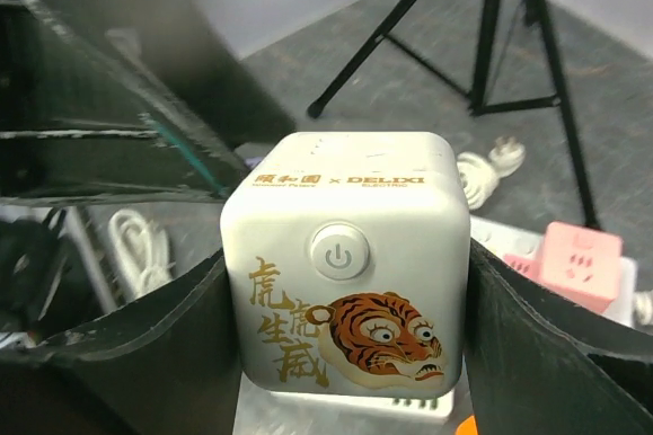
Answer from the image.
Input: Taking the pink cube at pixel column 581, row 250 as the fixed target, in which direction, right or left, must the tiger cube plug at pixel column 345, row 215 travel within the frame?
Output: right
Input: The pink cube at pixel column 581, row 250 is fixed in place. Closer to the camera or farther from it: which way does the tiger cube plug have to go to reach it?
Output: farther
Input: Does the tiger cube plug come in narrower than 40 millimetres?
Output: nope
